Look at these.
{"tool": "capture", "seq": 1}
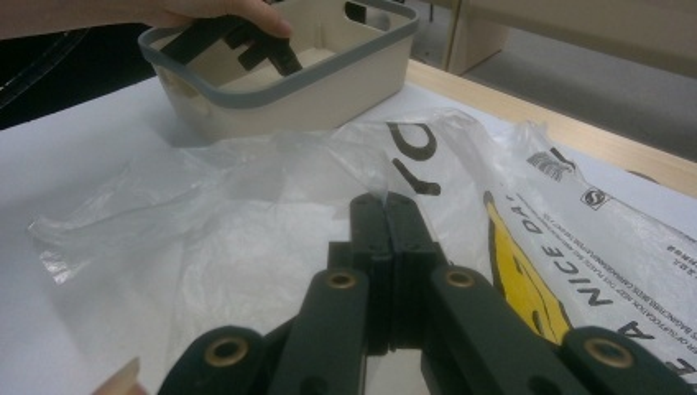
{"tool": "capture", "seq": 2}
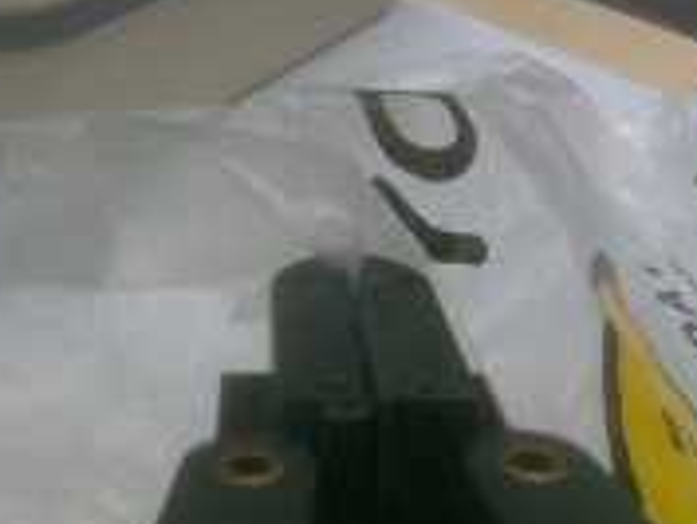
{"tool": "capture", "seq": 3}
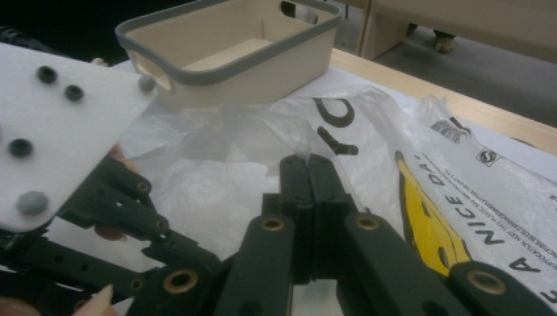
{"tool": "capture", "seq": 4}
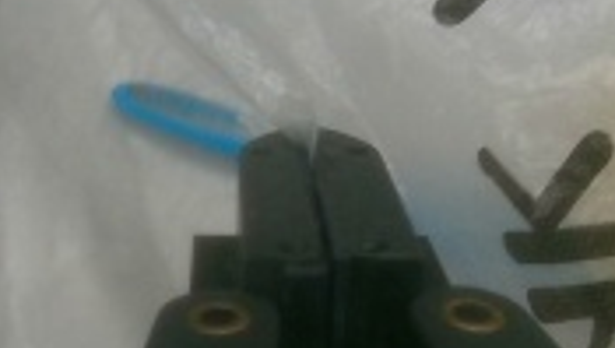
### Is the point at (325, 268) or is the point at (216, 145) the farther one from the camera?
the point at (216, 145)

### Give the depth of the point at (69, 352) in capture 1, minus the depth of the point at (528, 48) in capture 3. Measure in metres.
-1.039 meters

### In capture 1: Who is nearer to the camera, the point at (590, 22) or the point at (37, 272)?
the point at (37, 272)

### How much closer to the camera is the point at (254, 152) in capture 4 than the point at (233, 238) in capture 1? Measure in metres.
0.183 meters

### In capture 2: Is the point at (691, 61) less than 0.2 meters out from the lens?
no

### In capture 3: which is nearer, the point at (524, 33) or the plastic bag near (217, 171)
the plastic bag near (217, 171)

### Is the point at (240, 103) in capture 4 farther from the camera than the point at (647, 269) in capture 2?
no

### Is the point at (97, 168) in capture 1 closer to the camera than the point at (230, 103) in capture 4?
no

